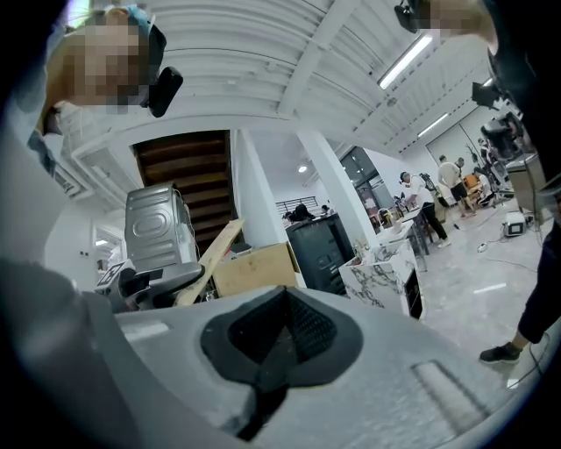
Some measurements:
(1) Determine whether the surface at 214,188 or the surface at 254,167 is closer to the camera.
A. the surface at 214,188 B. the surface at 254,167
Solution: B
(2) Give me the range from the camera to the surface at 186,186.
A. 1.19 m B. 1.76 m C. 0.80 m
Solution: B
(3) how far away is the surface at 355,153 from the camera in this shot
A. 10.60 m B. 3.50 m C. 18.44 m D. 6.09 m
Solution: D
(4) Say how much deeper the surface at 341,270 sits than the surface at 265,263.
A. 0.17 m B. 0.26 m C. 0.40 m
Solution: A
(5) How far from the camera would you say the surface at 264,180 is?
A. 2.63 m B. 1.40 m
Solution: B
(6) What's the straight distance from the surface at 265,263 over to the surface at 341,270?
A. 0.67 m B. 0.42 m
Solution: A
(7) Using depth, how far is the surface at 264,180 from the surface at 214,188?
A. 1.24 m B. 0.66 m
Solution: A
